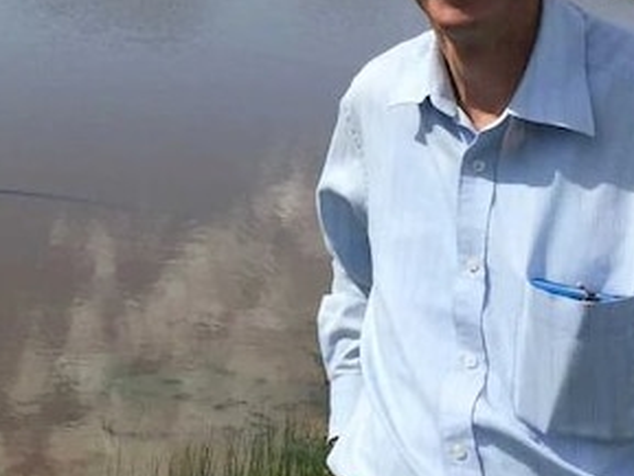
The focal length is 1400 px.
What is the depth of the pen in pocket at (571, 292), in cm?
176.7
